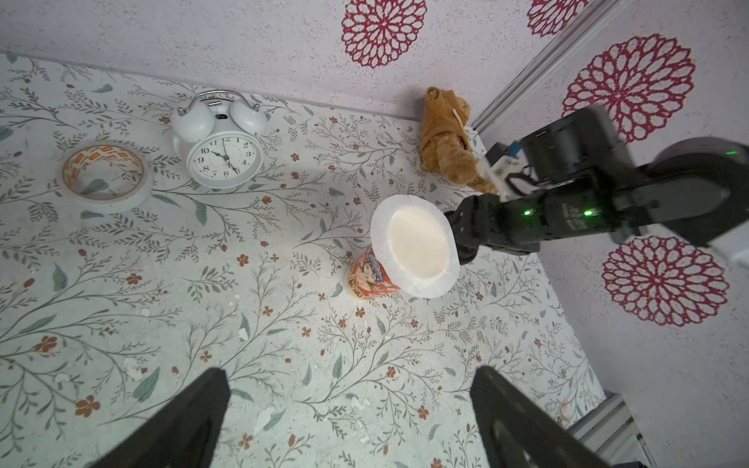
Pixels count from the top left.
After mirroring the image left-to-right, on which side of the gripper, right or left, would the tape roll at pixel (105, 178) sit? right
Which side of the white alarm clock do I nudge, right or left, so it ends up farther from the middle of the image? right
To place a caption next to the tape roll inside the gap between the tape roll and the gripper, should it sit to the right or left of the tape roll? right
